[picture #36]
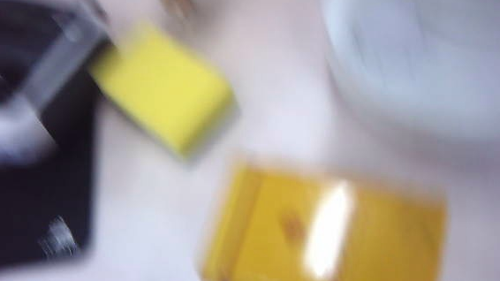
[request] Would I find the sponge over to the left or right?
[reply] left
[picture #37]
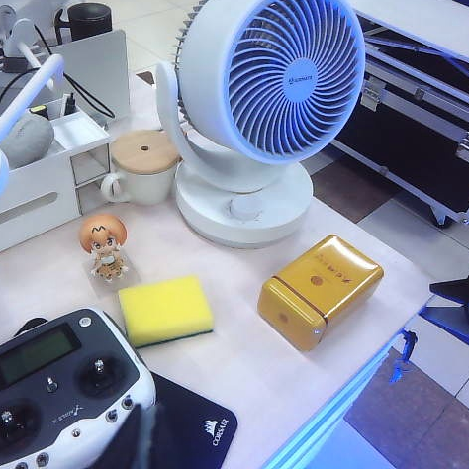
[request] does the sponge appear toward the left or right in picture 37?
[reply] left
